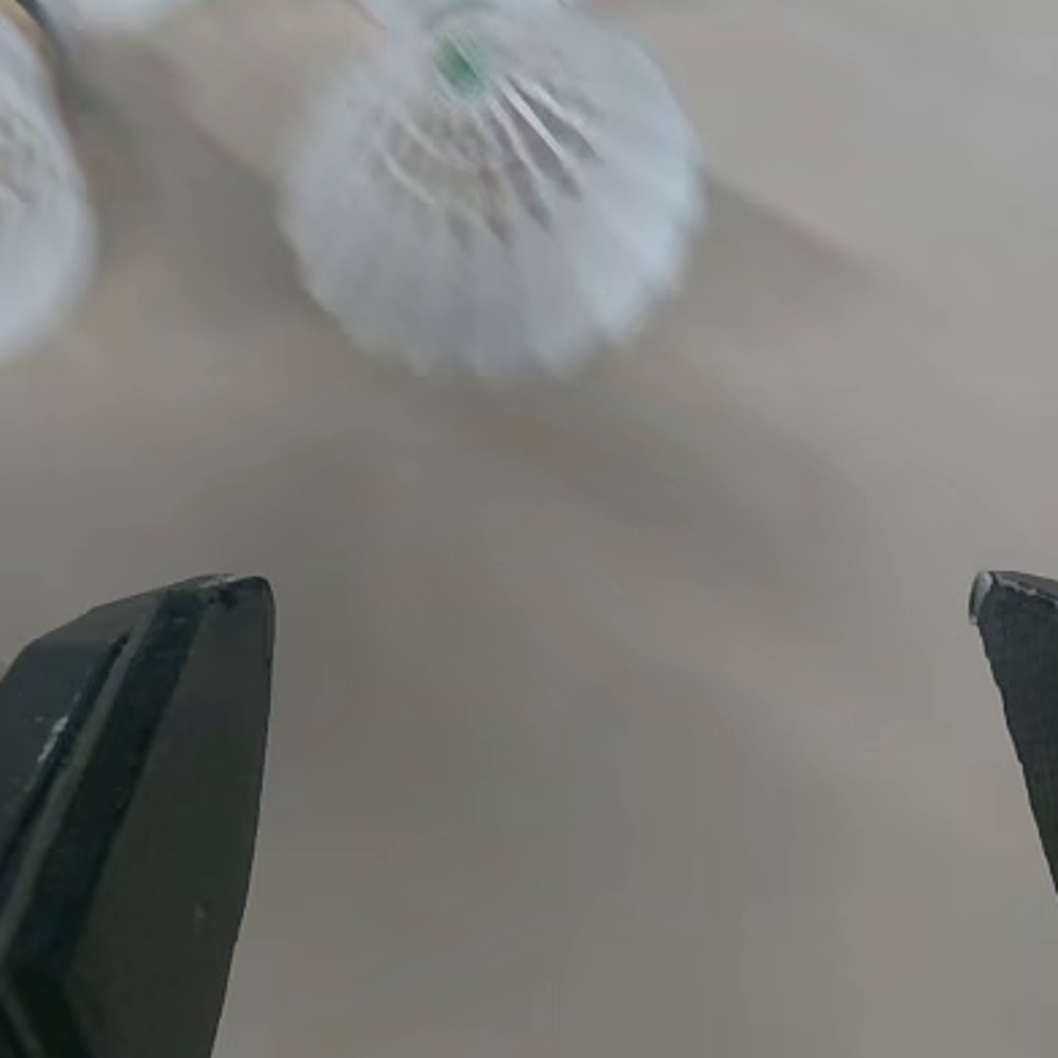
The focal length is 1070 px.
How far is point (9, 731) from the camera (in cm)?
6.6
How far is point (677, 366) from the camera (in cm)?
18.5
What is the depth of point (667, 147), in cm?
17.5
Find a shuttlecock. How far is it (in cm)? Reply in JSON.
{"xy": [496, 193], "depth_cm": 18.6}
